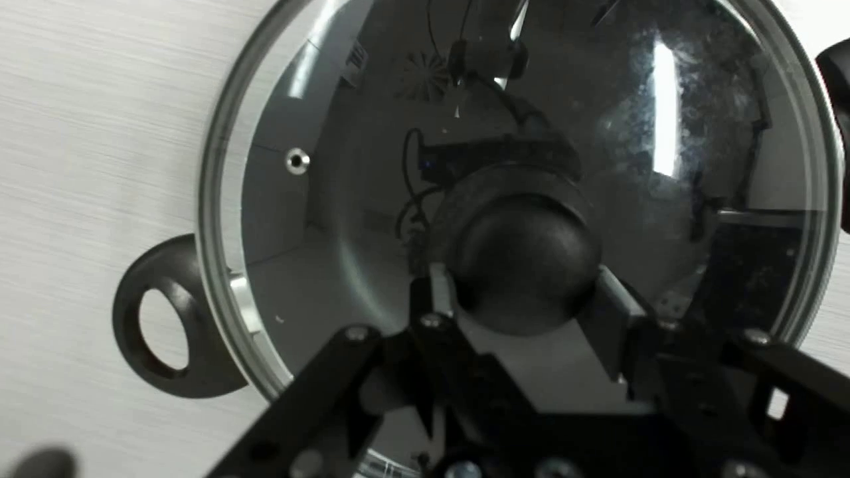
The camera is 12 inches above the table.
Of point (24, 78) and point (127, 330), point (127, 330) is higher.
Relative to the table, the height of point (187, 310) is 4 inches.
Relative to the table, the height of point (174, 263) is 4 inches.
